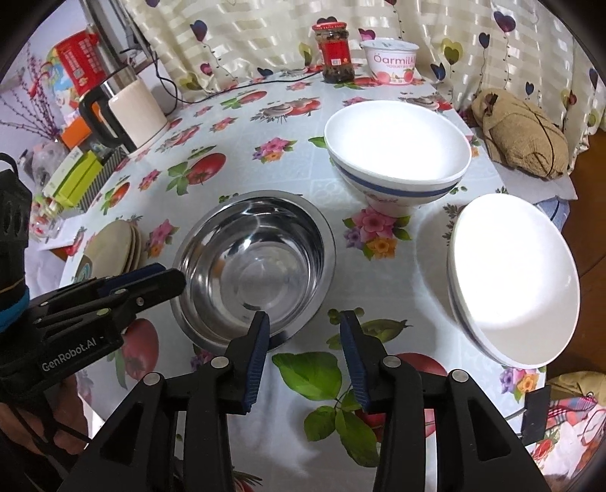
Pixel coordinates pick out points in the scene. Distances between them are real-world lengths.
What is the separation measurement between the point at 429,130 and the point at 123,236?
0.353 metres

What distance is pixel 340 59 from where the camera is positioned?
318 millimetres

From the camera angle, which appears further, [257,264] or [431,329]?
[257,264]

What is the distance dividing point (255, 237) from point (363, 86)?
1.225ft

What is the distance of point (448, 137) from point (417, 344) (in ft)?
0.529

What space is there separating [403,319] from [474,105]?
61.7cm

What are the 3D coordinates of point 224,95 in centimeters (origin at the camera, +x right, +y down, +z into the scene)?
(-20.3, -42.3, 47.8)

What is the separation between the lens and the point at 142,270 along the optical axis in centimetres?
14.8

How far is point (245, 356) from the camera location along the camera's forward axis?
0.269 ft

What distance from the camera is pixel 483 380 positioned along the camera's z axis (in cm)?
11.1

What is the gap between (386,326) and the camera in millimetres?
150

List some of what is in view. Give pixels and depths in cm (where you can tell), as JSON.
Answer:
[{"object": "yoghurt tub", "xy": [391, 62]}, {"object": "steel bowl", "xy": [253, 261], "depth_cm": 19.0}, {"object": "red-lidded jar", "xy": [335, 53]}, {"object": "electric kettle", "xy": [124, 109]}]

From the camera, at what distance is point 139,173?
0.373 metres

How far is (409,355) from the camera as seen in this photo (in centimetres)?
13.6

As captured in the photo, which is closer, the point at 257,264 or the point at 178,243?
the point at 257,264

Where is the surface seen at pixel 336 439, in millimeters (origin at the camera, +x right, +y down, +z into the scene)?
(22, 121, 119)

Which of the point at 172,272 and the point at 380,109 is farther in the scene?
the point at 380,109

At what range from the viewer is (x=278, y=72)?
467 mm
